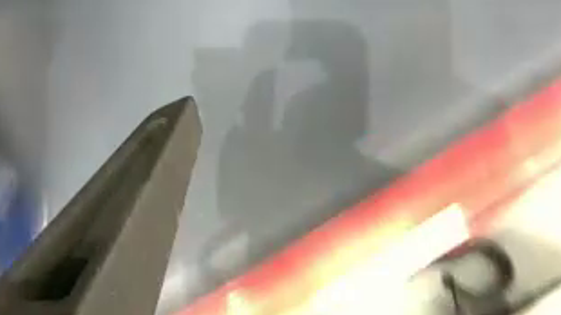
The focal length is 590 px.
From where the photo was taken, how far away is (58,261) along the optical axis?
92 millimetres

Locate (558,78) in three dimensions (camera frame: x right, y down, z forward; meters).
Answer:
(0.112, -0.032, 0.224)

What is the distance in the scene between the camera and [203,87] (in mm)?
246

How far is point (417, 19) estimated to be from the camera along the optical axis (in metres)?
0.24

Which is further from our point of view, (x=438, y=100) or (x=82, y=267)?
(x=438, y=100)

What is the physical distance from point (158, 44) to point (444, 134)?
122mm

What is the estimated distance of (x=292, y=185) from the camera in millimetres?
230

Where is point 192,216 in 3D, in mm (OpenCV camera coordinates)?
(-32, 22, 234)

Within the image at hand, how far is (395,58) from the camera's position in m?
0.24

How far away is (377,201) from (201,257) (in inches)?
2.70

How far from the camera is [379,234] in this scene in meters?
0.23

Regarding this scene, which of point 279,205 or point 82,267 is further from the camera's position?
point 279,205

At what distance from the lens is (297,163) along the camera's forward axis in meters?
0.23

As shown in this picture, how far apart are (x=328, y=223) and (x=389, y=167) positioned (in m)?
0.03

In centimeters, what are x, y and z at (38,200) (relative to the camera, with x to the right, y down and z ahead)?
(-8.9, 1.6, 24.4)

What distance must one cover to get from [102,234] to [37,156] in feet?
0.55

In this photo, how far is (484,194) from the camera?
0.748 ft

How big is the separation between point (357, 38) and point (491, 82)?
0.188ft

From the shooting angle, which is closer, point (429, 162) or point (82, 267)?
point (82, 267)

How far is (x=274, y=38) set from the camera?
0.25m

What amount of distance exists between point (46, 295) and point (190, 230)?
144 millimetres
